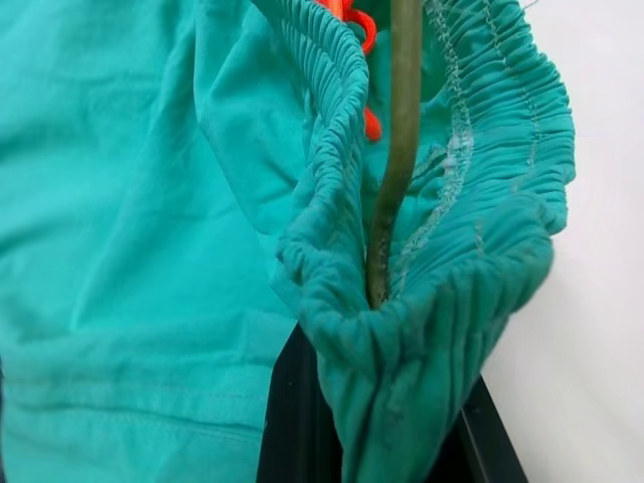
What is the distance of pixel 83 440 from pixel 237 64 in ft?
0.438

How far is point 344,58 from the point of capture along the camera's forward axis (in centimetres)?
9.3

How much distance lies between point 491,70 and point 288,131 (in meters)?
0.061

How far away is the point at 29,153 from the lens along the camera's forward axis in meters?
0.165

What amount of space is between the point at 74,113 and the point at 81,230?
5.3cm

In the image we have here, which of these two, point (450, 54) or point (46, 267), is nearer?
point (450, 54)

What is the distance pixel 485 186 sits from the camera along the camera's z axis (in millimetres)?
84

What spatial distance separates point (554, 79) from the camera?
9.0 centimetres

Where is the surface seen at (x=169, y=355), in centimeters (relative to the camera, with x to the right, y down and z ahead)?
(-4.9, 3.8, 12.9)

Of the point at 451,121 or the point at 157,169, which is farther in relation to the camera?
the point at 157,169

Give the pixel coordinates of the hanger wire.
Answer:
[403,130]

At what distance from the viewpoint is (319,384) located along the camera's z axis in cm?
6.3

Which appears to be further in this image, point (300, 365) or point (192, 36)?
point (192, 36)

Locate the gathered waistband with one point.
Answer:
[434, 333]

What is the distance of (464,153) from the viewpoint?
96 millimetres

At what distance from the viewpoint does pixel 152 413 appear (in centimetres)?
12.4

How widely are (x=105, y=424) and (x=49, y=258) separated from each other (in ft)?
0.223

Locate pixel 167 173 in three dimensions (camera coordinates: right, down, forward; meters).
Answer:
(-0.058, -0.026, 0.151)

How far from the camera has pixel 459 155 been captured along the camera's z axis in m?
0.097
